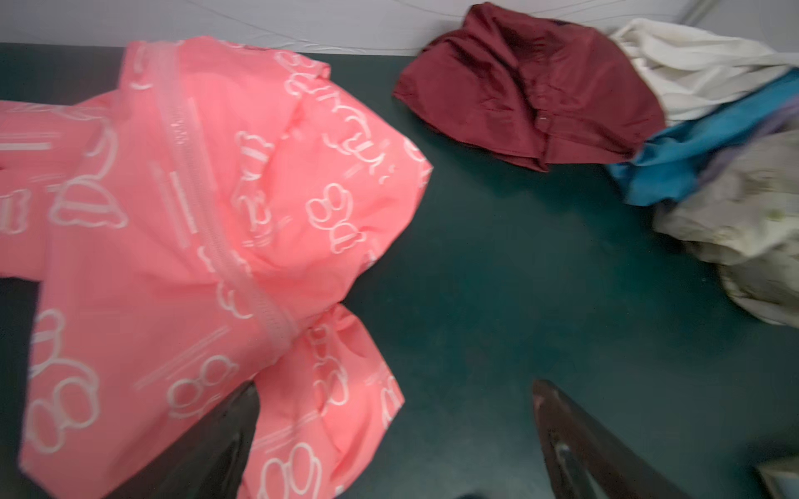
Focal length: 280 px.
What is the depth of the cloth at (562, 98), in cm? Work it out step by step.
Real span ≈ 34.1 cm
Edge pixels: (413, 61), (664, 124)
Apparent span = sqrt((664 - 413)^2 + (124 - 61)^2) = 259 px
Distance from the camera = focal length * real span / apparent span = 280 * 34.1 / 259 = 36.9 cm
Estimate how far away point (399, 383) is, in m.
0.252
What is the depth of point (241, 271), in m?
0.217
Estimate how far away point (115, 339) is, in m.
0.154
